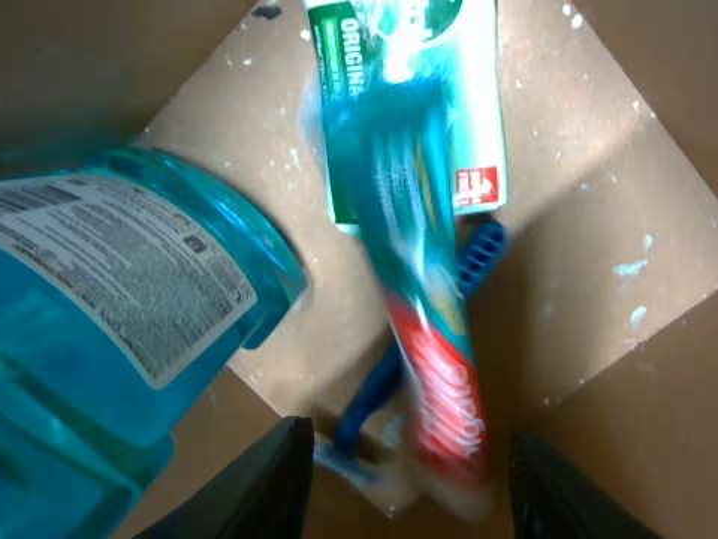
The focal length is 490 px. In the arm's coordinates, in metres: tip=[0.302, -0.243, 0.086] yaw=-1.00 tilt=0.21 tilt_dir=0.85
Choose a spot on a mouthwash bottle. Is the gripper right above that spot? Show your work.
Mouthwash bottle: pixel (115, 271)
Spot straight below the gripper: (414, 347)
Offset right in the picture ≈ -0.060 m
Offset up in the picture ≈ 0.031 m
Picture right, in the arm's axes = (cos(yaw), sin(yaw)) = (cos(-1.00), sin(-1.00)) = (0.540, -0.841)
Picture up, in the arm's axes = (-sin(yaw), cos(yaw)) = (0.841, 0.540)
Move = offset right × picture right + offset up × picture up = -0.060 × (0.540, -0.841) + 0.031 × (0.841, 0.540) = (-0.006, 0.067) m
Goal = tip + move = (0.302, -0.243) + (-0.006, 0.067) = (0.296, -0.176) m
Distance to move = √((-0.006)² + 0.067²) = 0.067 m
Lined up (within 0.02 m)? 0.067 ≥ 0.02, so no
